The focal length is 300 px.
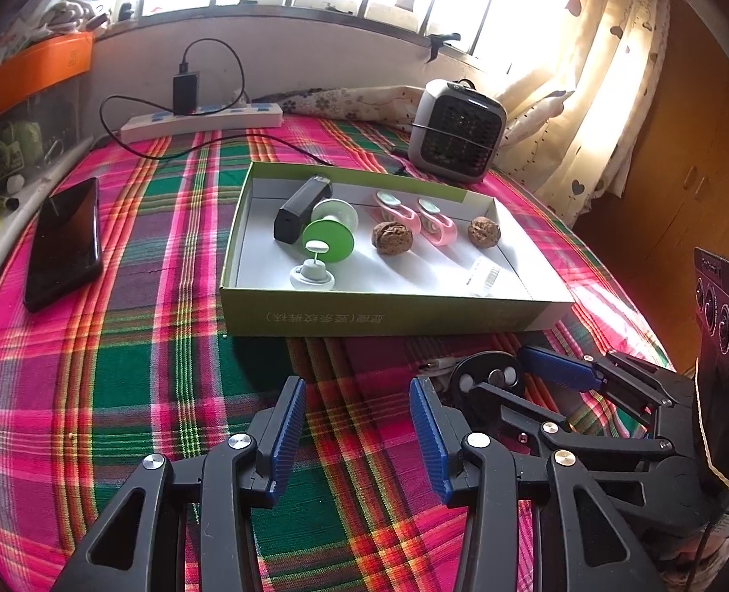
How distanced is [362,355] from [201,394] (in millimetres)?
87

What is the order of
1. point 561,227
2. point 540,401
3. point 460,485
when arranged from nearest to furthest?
1. point 460,485
2. point 540,401
3. point 561,227

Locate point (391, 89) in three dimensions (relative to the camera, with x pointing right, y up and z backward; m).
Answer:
(0.052, 0.378, -0.452)

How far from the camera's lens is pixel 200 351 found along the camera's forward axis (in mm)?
136

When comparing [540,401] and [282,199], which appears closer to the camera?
[540,401]

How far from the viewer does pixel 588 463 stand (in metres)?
0.081

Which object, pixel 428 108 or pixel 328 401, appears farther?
pixel 428 108

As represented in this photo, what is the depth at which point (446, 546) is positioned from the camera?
3.82 inches

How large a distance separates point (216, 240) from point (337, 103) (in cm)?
40.5

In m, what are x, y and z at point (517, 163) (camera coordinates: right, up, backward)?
(0.437, 0.381, -0.715)

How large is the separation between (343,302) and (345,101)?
47.2 centimetres

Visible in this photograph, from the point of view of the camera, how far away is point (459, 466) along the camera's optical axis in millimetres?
69

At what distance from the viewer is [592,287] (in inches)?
11.92

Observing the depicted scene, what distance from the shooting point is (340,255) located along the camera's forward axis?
19.4cm

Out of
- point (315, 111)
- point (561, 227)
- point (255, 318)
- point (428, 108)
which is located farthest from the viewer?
point (315, 111)

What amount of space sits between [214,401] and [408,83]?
2.151 ft

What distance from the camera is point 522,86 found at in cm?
46.7

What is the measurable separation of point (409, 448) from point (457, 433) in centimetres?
5.9

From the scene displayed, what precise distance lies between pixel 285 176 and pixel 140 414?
0.662ft

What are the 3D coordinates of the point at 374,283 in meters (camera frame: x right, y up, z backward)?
(0.007, 0.008, -0.198)

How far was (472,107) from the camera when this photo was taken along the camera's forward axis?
30.4 centimetres

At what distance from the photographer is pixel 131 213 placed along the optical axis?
192 mm

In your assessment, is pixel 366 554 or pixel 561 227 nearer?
pixel 366 554
